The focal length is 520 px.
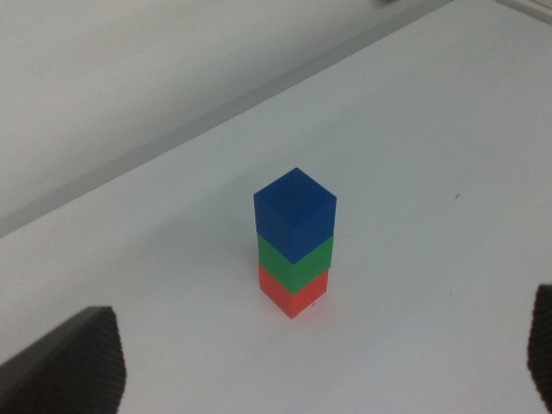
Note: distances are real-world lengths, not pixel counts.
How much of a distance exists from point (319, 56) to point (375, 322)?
1.562 ft

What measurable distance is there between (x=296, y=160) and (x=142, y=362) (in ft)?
1.014

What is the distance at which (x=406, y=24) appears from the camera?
2.907ft

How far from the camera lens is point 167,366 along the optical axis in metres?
0.482

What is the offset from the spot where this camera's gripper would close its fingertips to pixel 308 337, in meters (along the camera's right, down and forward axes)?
(0.020, 0.096, 0.377)

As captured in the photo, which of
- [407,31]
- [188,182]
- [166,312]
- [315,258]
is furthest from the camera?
[407,31]

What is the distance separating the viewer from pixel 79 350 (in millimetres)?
102

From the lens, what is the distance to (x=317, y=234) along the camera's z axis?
1.423ft

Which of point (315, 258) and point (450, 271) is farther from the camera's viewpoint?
point (450, 271)

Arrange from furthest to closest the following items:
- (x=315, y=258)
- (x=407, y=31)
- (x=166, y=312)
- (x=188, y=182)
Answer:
(x=407, y=31) → (x=188, y=182) → (x=166, y=312) → (x=315, y=258)

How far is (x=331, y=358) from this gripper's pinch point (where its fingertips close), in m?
0.382

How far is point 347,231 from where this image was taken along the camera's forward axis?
57.9 centimetres

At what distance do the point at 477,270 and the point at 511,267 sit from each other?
3.6cm

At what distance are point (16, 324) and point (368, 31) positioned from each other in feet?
2.189

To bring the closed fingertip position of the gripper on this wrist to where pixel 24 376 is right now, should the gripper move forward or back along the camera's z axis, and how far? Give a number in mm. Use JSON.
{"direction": "back", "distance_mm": 30}

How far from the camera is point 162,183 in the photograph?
25.69 inches

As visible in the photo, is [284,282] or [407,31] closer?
[284,282]

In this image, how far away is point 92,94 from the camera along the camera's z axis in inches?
24.64

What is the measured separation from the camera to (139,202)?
628mm

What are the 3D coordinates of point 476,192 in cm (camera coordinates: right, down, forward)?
(23.9, -1.7, 60.9)

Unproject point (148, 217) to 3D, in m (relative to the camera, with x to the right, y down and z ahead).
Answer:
(-0.145, 0.013, 0.609)

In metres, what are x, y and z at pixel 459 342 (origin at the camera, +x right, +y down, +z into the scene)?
(0.175, 0.129, 0.487)

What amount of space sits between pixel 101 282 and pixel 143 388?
0.423 feet

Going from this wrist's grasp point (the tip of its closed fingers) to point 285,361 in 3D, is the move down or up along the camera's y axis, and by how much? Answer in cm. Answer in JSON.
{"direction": "down", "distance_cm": 11.4}

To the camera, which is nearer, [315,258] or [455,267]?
[315,258]

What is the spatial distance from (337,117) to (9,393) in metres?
0.662

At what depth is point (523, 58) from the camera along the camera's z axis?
77.9 cm
